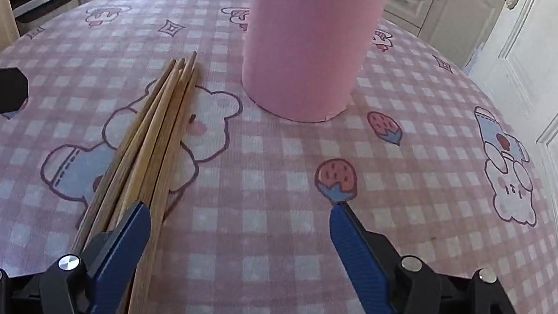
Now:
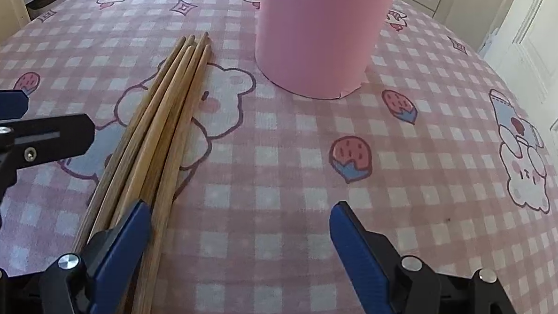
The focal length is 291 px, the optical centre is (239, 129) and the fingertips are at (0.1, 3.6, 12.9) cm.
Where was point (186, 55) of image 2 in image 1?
[175, 76]
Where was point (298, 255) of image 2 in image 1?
[285, 276]
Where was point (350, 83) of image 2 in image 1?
[336, 105]
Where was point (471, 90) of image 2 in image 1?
[456, 109]
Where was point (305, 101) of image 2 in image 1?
[291, 125]
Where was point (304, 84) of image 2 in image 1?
[290, 107]
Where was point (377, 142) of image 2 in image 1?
[362, 164]
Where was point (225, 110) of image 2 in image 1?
[212, 134]
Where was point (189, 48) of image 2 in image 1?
[178, 69]
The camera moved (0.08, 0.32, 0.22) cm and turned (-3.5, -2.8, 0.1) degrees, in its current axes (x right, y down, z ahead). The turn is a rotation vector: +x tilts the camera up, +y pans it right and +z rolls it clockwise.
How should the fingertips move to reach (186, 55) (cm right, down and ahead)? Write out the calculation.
Match in image 1: (175, 76)
Lens distortion: small
With the camera's turn undone = (175, 76) rotated by (3.5, 2.8, -0.1) degrees = (189, 58)
Parallax in x = 189 - 186 = 3 px, too small to triangulate
Depth ≈ 18.9 cm
Right of the camera ≈ -3.5 cm
Down from the camera ≈ -5.0 cm
Offset = (right, down, depth) - fingertips = (-3.5, -5.0, 18.9) - (0.1, 3.6, 12.9) = (-3.6, -8.6, 6.0) cm
Would the fingertips close on that exact spot? no
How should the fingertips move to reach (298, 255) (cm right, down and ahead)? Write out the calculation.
Match in image 1: (285, 276)
Lens distortion: too large to triangulate
Depth ≈ 11.7 cm
Right of the camera ≈ 2.6 cm
Down from the camera ≈ 5.5 cm
Offset = (right, down, depth) - fingertips = (2.6, 5.5, 11.7) - (0.1, 3.6, 12.9) = (2.5, 1.9, -1.2) cm
Would the fingertips close on that exact spot? maybe
